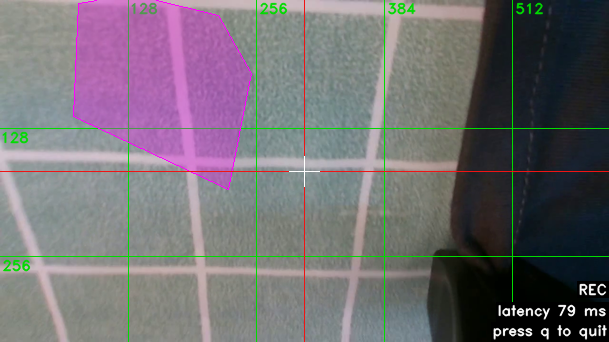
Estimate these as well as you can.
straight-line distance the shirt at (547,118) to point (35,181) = 13.3 centimeters.
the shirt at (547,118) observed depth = 10.7 centimeters.
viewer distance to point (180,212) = 12.3 centimeters.
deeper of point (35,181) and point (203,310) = Point (203,310).
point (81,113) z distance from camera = 10.6 centimeters.
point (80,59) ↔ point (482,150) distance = 10.0 centimeters.
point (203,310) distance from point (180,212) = 4.0 centimeters.
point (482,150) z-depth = 11.2 centimeters.
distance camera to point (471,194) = 11.7 centimeters.
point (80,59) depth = 9.8 centimeters.
